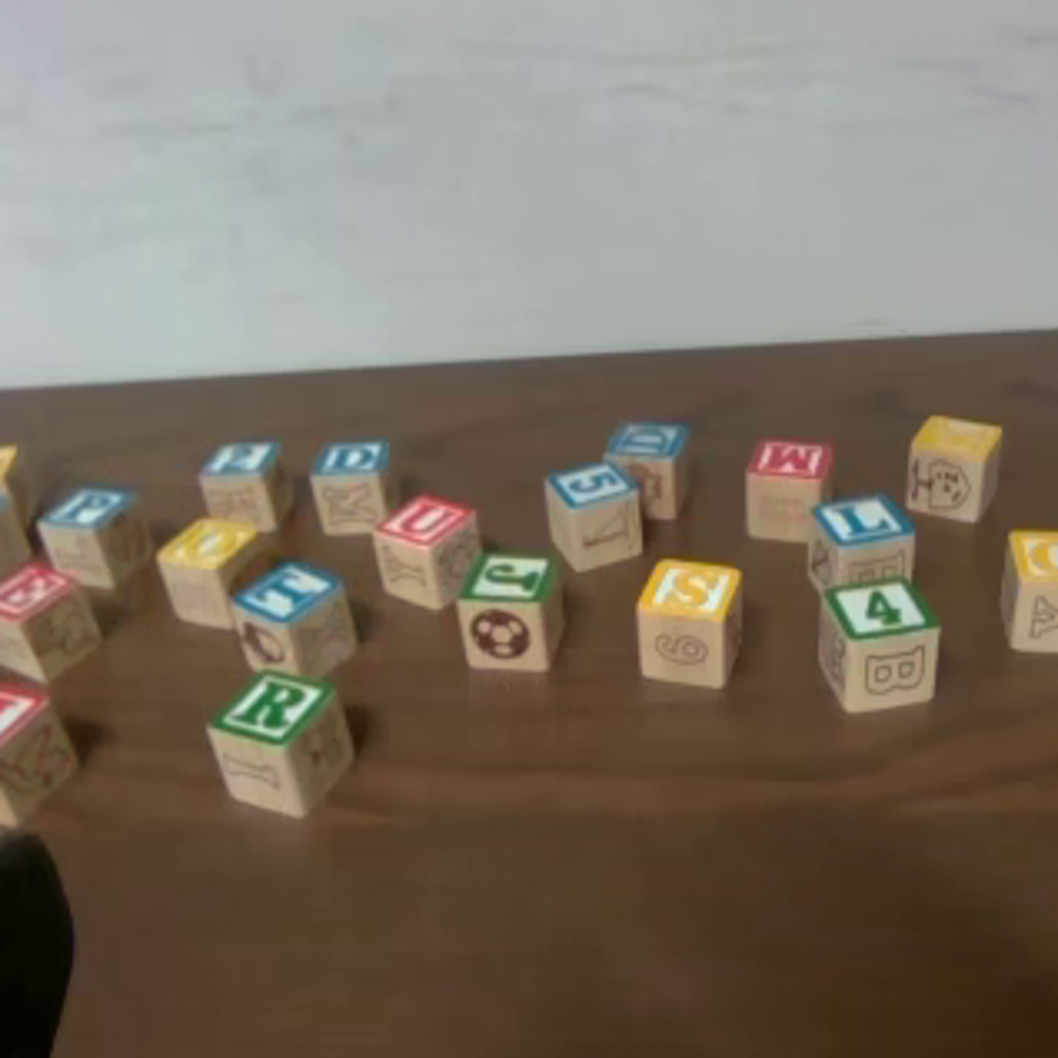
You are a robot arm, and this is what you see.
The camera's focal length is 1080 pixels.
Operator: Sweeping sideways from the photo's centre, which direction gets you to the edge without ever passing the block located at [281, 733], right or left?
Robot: right
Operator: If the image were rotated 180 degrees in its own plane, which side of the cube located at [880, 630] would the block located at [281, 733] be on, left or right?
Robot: right
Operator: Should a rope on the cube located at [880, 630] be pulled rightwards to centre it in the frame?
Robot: no
